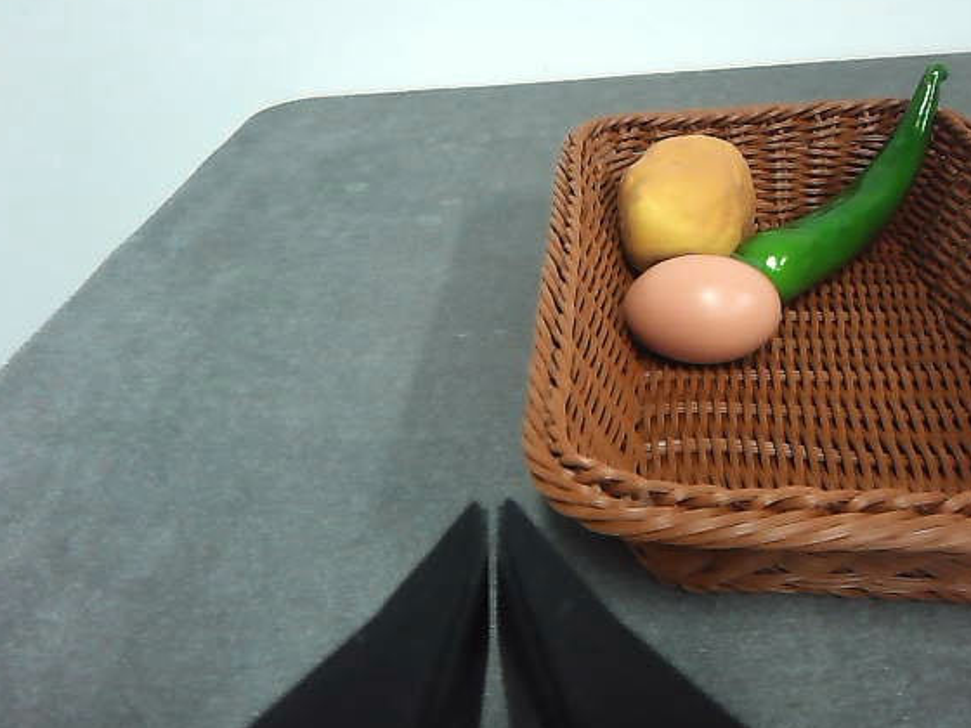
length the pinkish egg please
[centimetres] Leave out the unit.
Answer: 6.0
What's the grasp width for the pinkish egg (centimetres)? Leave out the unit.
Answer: 4.2
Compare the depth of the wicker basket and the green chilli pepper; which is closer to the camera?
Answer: wicker basket
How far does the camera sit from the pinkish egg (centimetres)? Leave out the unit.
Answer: 29.7
